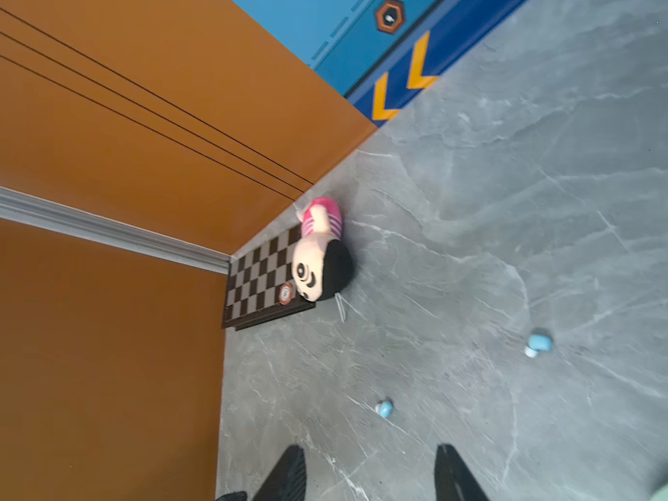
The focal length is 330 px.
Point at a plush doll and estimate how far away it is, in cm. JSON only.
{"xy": [323, 262], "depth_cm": 49.0}
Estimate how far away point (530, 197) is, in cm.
38.2
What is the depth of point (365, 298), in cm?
53.0
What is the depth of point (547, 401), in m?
0.324
